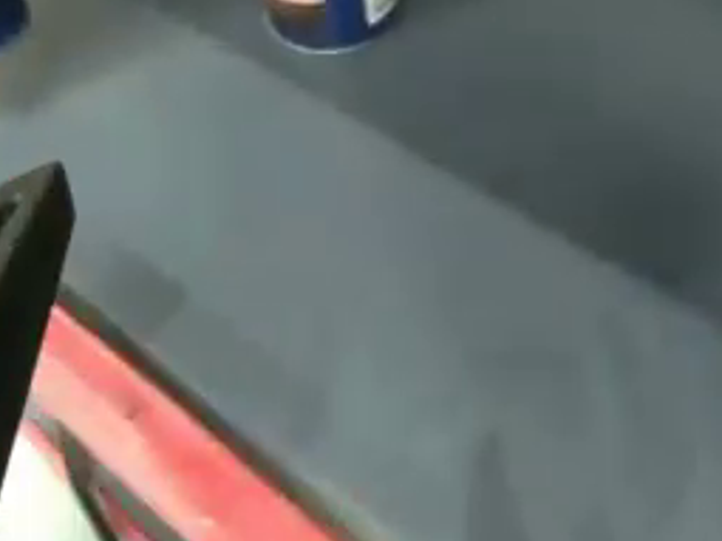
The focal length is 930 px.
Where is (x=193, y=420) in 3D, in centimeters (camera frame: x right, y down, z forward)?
(-6.4, 5.7, 35.8)

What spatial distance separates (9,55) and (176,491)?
0.832ft

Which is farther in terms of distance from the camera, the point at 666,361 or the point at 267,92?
the point at 267,92

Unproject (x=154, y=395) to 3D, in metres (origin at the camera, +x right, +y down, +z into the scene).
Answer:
(-0.081, 0.048, 0.365)

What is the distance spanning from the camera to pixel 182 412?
0.360 metres

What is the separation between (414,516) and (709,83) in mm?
235

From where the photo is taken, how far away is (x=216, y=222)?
1.319 ft

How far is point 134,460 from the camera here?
1.180 feet

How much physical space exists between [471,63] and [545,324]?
0.466 feet

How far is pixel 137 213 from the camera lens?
1.343ft

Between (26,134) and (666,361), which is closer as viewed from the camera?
(666,361)

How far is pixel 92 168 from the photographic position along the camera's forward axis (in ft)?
1.393

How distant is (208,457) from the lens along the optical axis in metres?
0.350

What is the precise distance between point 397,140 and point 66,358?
0.556ft

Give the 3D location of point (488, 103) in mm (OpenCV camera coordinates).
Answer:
(58, -77, 420)

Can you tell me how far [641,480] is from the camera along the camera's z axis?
1.054 ft

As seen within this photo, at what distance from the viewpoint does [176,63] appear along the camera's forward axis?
0.454 m

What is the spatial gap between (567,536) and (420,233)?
135 mm

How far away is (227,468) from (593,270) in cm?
16.0

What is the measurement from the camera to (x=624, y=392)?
0.339m
